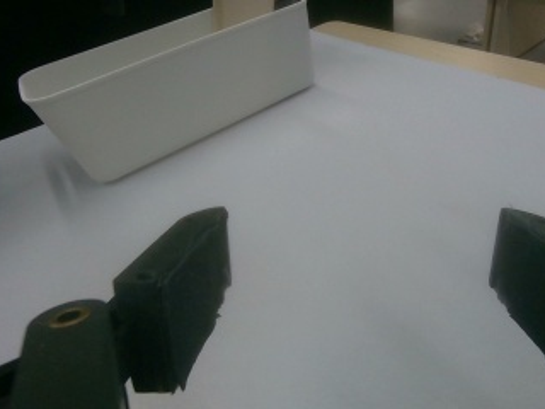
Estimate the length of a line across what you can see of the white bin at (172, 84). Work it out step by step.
Actual size ≈ 25.8 cm
Opposite edges: (54, 132), (309, 35)
Apparent size = sqrt((309 - 54)^2 + (132 - 35)^2) = 273 px
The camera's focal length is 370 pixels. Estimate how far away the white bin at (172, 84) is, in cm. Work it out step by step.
Distance from the camera = focal length * actual size / apparent size = 370 * 25.8 / 273 = 35.0 cm
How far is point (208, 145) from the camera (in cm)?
37.7
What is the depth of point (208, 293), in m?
0.082
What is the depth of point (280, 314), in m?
0.222
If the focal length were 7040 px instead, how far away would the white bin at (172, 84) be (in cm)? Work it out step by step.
Distance from the camera = focal length * actual size / apparent size = 7040 * 25.8 / 273 = 665.3 cm
